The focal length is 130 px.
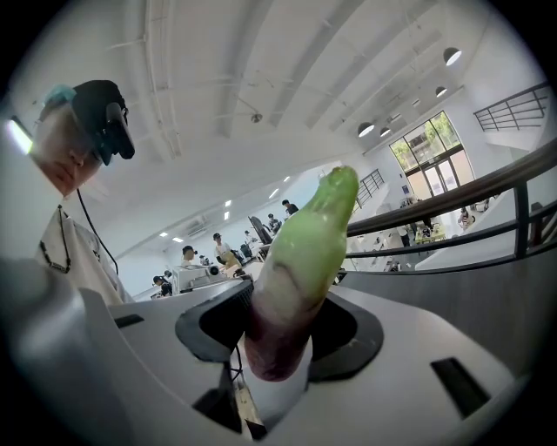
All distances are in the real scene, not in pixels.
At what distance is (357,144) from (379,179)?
6.483 feet

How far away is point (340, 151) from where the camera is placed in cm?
460.7

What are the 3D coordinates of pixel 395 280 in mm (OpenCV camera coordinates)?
(526, 290, 462)

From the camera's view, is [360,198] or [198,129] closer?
[198,129]

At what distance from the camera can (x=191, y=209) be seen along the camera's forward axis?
201.5 cm

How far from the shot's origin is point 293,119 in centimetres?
328.3

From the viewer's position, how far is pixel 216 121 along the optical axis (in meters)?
2.13

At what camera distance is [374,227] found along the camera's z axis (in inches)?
24.20

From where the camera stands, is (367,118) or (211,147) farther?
(367,118)

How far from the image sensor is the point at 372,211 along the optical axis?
453.2 centimetres

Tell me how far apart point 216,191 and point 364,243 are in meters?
4.66

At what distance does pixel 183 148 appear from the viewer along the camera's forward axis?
6.790 ft

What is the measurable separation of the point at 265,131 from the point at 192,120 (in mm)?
1899

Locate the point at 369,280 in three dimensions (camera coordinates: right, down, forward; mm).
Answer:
(456, 330, 572)

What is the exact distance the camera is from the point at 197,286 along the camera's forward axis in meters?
0.19

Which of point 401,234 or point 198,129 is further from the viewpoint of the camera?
point 401,234

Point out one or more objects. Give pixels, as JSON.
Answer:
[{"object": "eggplant", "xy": [296, 269]}]

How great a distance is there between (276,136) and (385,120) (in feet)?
15.87
